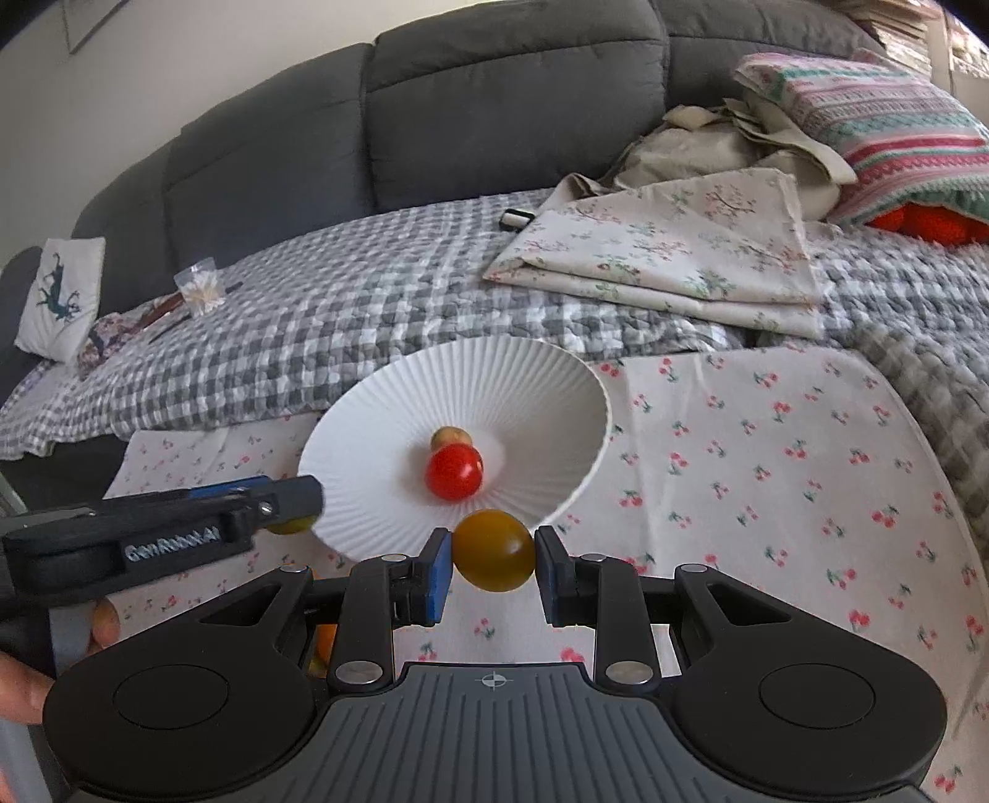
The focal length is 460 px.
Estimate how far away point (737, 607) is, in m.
0.073
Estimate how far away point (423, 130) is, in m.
0.720
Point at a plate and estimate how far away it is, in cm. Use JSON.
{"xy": [533, 408], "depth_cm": 33.0}
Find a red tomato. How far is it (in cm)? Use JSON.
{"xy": [455, 469], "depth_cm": 28.9}
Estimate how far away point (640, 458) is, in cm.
29.8
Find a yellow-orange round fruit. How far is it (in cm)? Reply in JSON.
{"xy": [492, 545], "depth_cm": 12.8}
